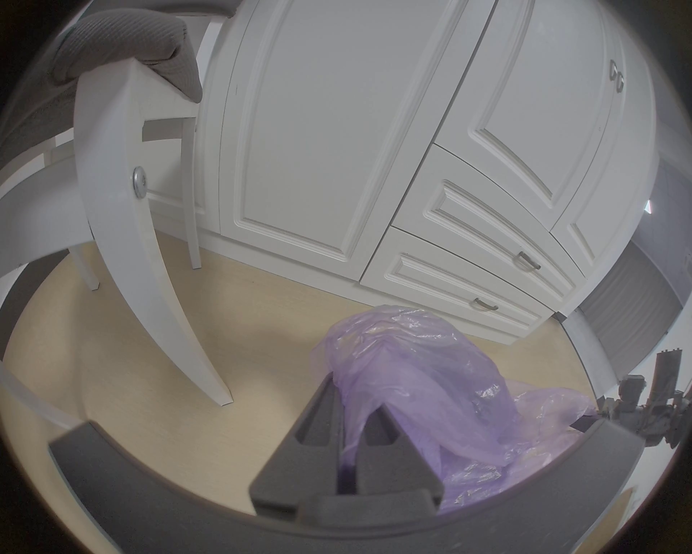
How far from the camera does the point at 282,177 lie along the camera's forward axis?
34.1cm

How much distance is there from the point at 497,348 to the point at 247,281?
3.180ft

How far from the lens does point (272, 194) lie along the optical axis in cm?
36.7

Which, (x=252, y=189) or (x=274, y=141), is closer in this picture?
(x=274, y=141)

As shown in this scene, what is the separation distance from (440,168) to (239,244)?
51.1 cm

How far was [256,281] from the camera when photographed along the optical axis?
491 millimetres

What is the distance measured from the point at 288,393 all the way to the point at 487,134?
62.0cm

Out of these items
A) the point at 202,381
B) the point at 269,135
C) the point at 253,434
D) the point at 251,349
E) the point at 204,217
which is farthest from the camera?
the point at 204,217

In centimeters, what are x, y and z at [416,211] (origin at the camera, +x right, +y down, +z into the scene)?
(14.5, -13.7, 35.8)

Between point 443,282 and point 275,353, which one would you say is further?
point 443,282

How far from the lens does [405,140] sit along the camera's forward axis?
27.6cm

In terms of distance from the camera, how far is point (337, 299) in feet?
1.78

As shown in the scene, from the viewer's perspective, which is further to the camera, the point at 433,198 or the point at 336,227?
the point at 336,227

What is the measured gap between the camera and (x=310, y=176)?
0.34 m

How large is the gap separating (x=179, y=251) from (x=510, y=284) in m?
1.00

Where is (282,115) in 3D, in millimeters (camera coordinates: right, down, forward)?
(-115, -295, 263)

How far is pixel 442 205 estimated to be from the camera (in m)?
0.34

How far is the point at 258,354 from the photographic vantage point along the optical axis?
13.97 inches

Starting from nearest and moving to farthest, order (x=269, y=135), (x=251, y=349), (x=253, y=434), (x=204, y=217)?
(x=253, y=434) < (x=269, y=135) < (x=251, y=349) < (x=204, y=217)

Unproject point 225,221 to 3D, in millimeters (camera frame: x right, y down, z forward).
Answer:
(-309, -145, 419)

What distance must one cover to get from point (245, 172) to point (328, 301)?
15.15 inches

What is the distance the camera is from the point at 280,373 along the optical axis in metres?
0.34

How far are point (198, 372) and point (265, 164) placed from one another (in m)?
0.37
